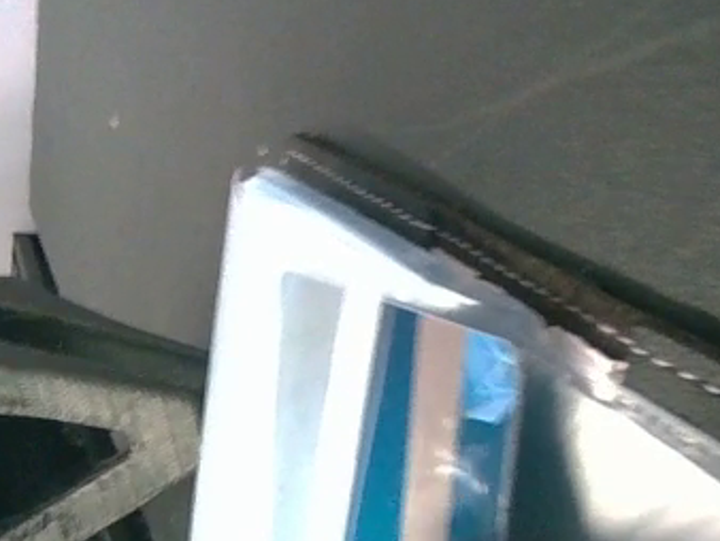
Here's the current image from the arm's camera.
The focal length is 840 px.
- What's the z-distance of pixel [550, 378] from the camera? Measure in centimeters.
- Roughly 9.2 centimeters.
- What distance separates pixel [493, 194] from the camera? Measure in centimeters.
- Roughly 11.0 centimeters.
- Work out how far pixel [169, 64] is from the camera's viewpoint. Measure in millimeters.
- Roughly 257 millimeters.
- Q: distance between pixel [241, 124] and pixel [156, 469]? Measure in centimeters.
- Roughly 8.1 centimeters.
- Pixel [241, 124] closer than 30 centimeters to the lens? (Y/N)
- Y.
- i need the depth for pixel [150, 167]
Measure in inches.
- Roughly 11.0 inches.
